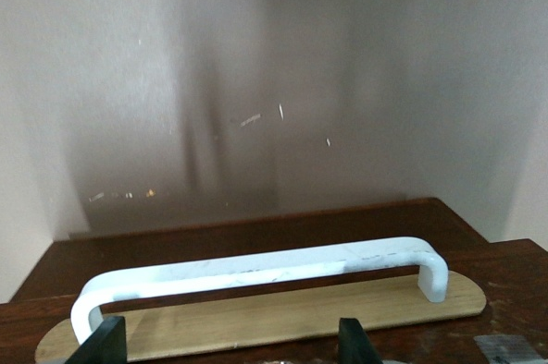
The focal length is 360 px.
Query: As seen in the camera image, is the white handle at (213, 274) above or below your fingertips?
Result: above
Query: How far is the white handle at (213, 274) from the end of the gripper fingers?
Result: ~27 mm
